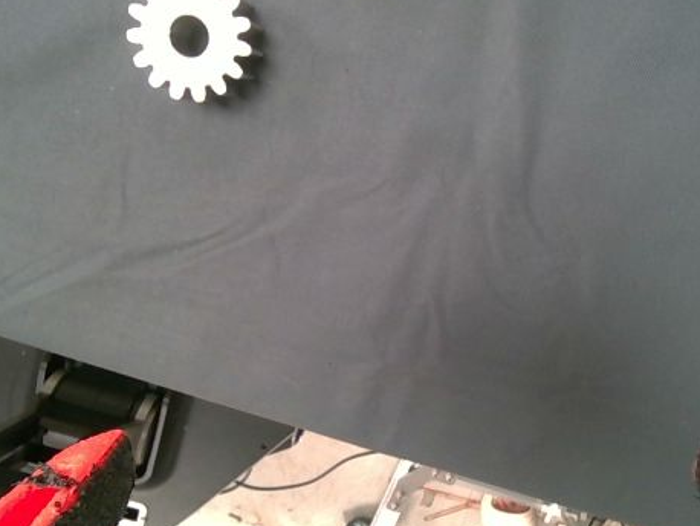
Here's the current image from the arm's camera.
| the spot at (346,500) depth estimate (inches) | 54.7 |
| lens-to-spot at (187,250) distance (inches) | 11.6 |
| which farther the spot at (161,454) vs the spot at (191,285) | spot at (161,454) |
